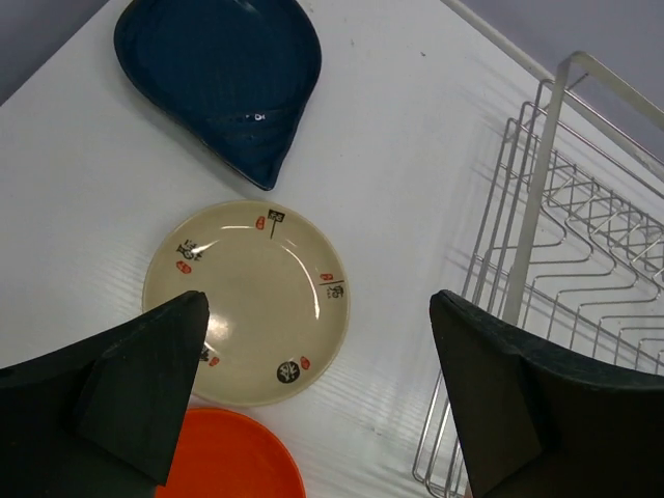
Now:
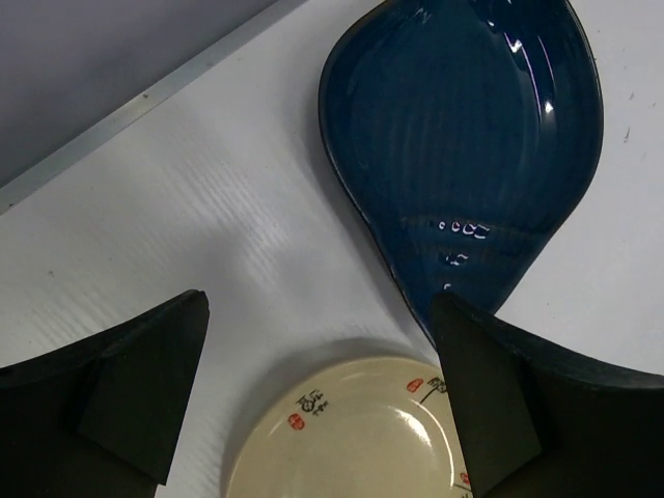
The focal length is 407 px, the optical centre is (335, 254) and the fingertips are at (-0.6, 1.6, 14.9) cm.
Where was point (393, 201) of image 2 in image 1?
[197, 110]
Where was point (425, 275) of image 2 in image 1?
[237, 152]
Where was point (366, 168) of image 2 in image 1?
[169, 92]
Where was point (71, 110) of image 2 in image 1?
out of view
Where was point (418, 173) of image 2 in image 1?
[214, 94]
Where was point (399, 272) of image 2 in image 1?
[222, 154]
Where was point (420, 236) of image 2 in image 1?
[225, 128]
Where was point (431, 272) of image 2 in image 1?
[239, 150]
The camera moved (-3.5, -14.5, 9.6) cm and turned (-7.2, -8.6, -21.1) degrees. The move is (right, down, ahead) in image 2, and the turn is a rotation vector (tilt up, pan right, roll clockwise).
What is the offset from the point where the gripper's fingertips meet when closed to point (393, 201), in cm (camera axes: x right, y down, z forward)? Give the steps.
Same point in image 1: (197, 110)
Lens distortion: small
Without the rotation = (197, 110) rotated by (7.2, 8.6, 21.1) degrees = (326, 25)
Shift in y = 25 - 201 = -176 px
Pixels from centre = 25 - 254 = -229 px
Depth = (focal length * move down - pixels from centre * move ahead) / shift = (407 * (-14.5) - (-229) * 9.6) / (-176) = (-5901.5 - (-2198.4)) / (-176) = -3703.1 / (-176) = 21.0 cm
Right of the camera = (x - centre x) * depth / focal length = (393 - 335) * 21.0 / 407 = 3.0 cm
Down from the camera = (y - centre y) * depth / focal length = (201 - 254) * 21.0 / 407 = -2.7 cm
From the fingertips = (right, down, depth) - fingertips = (3.0, -2.7, 21.0) - (-0.6, 1.6, 14.9) = (3.6, -4.3, 6.1) cm
Would closing now pinch that exact spot? no
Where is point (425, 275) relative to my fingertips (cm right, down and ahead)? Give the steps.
Same point in image 1: (237, 152)
Lens distortion: small
Without the rotation = (237, 152) rotated by (7.2, 8.6, 21.1) degrees = (349, 80)
Shift in y = 80 - 275 = -195 px
Pixels from centre = 80 - 254 = -174 px
Depth = (focal length * move down - pixels from centre * move ahead) / shift = (407 * (-14.5) - (-174) * 9.6) / (-195) = (-5901.5 - (-1670.4)) / (-195) = -4231.1 / (-195) = 21.7 cm
Right of the camera = (x - centre x) * depth / focal length = (425 - 335) * 21.7 / 407 = 4.8 cm
Down from the camera = (y - centre y) * depth / focal length = (275 - 254) * 21.7 / 407 = 1.1 cm
From the fingertips = (right, down, depth) - fingertips = (4.8, 1.1, 21.7) - (-0.6, 1.6, 14.9) = (5.4, -0.5, 6.8) cm
Would closing now pinch that exact spot? no
